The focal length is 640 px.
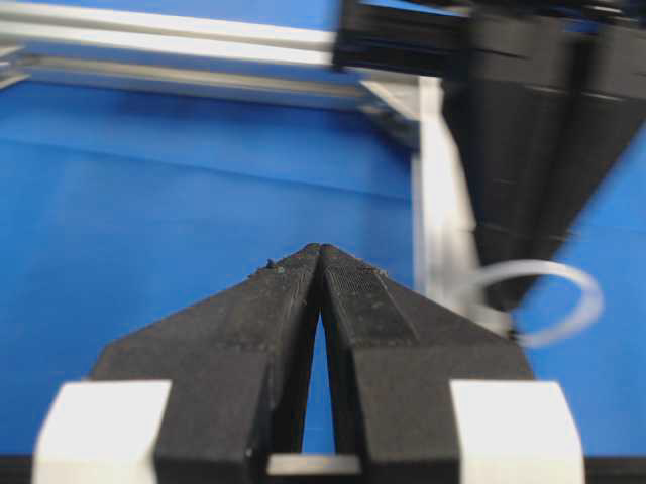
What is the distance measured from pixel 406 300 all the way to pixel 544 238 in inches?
4.69

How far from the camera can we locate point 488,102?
191 millimetres

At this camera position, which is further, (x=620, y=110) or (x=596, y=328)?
(x=596, y=328)

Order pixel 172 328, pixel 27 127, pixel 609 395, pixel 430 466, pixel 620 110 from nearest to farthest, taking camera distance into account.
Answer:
pixel 430 466 → pixel 172 328 → pixel 620 110 → pixel 609 395 → pixel 27 127

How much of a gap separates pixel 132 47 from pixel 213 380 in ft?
0.975

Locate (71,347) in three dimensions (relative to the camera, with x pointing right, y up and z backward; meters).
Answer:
(-0.095, -0.044, -0.254)

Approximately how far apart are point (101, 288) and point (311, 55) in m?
0.163

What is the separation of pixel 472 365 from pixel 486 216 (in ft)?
0.460

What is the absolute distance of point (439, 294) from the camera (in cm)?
25.7

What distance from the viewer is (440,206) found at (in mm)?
287

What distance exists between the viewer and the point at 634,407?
0.256 meters

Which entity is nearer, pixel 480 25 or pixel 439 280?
pixel 480 25

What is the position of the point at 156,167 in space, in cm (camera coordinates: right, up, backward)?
(-7.6, 3.5, -31.8)

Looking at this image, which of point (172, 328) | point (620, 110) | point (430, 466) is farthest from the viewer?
point (620, 110)

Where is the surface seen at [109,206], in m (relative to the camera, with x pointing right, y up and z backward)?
(-0.095, 0.015, -0.301)

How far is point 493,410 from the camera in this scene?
0.065m

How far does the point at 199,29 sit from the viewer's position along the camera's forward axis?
342mm

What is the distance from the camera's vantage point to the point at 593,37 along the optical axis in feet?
0.613

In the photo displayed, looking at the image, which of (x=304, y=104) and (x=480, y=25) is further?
(x=304, y=104)

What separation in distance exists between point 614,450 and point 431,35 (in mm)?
170

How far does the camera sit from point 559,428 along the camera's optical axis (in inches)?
2.46

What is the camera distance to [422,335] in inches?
3.23

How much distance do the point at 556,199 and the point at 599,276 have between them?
11.8 centimetres
